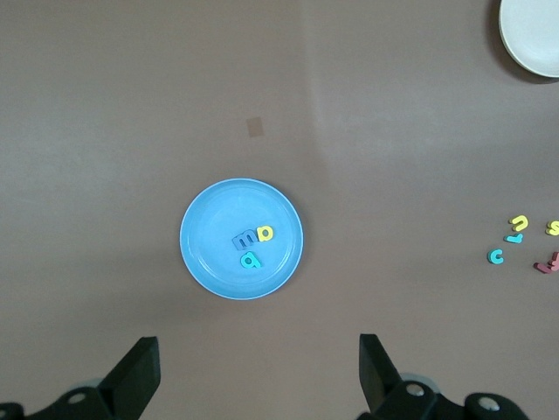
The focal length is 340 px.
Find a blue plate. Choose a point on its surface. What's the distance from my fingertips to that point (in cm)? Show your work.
Where the fingertips would meet: pixel (261, 342), depth ≈ 16.4 cm
Blue plate: pixel (210, 262), depth ≈ 56.5 cm
Forward = object depth − fingertip depth = 56.5 − 16.4 = 40.1 cm
Right of the fingertips ≈ -11.0 cm
Down from the fingertips ≈ 1.8 cm
Straight-line distance = √(forward² + right² + down²) = √(40.1² + (-11.0)² + 1.8²) = 41.6 cm
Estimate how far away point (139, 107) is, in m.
0.55
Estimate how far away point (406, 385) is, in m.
0.11
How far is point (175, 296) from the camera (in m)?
0.58
